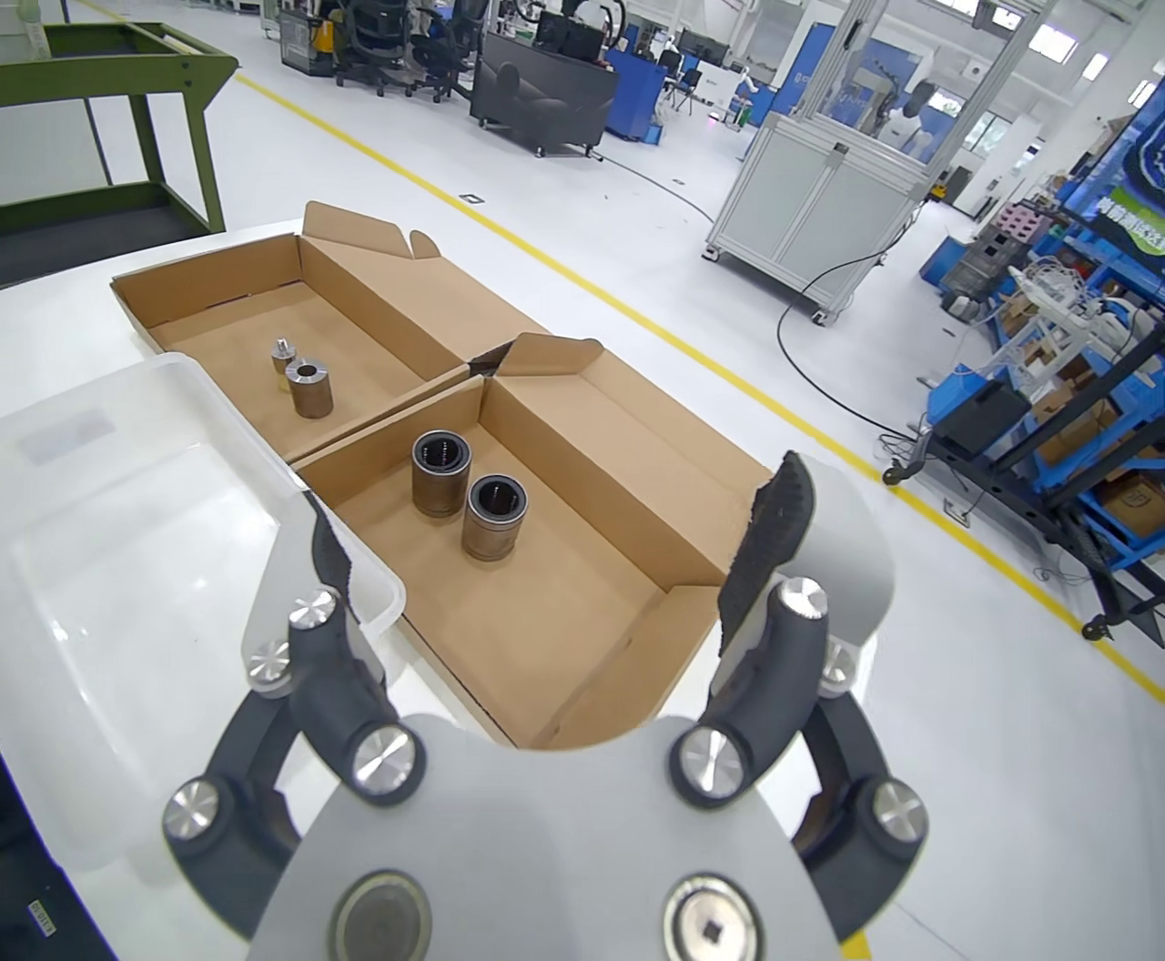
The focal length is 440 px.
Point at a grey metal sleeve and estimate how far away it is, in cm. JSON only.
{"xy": [311, 390], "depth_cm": 43.0}
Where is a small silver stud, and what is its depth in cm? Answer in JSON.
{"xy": [282, 354], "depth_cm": 44.1}
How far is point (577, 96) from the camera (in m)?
3.30
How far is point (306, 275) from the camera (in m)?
0.57
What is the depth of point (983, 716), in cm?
118.4
